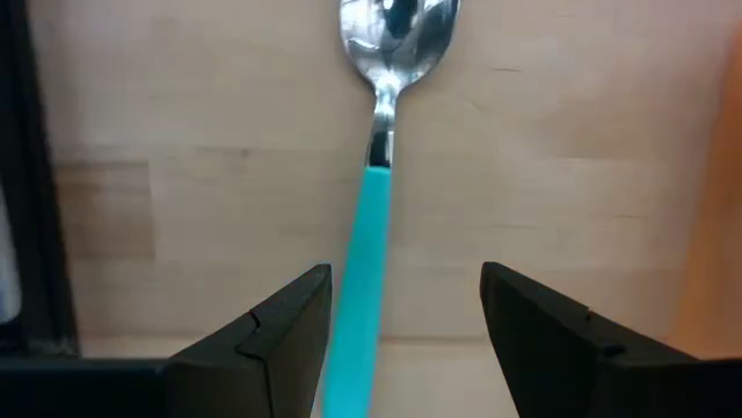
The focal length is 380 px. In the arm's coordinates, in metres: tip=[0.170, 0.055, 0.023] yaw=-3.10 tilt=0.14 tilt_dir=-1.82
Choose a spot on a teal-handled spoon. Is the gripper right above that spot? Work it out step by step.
Teal-handled spoon: pixel (369, 232)
Where the gripper would land: (394, 234)
Offset right in the picture ≈ -0.011 m
Offset up in the picture ≈ 0.003 m
Picture right, in the arm's axes = (cos(yaw), sin(yaw)) = (cos(-3.10), sin(-3.10)) = (-0.999, -0.042)
Picture up, in the arm's axes = (-sin(yaw), cos(yaw)) = (0.042, -0.999)
Move = offset right × picture right + offset up × picture up = -0.011 × (-0.999, -0.042) + 0.003 × (0.042, -0.999) = (0.011, -0.003) m
Target = tip + move = (0.170, 0.055) + (0.011, -0.003) = (0.181, 0.052) m
Length of the move = √(0.011² + (-0.003)²) = 0.011 m
Lined up (within 0.02 m)? 0.011 < 0.02, so yes
